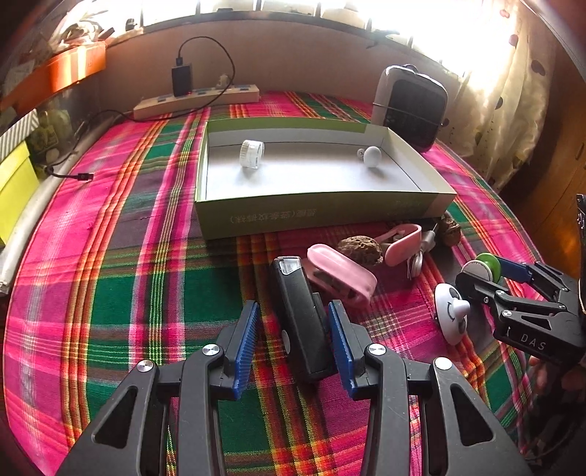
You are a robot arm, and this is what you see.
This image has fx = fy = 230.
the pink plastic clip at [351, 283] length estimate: 0.043m
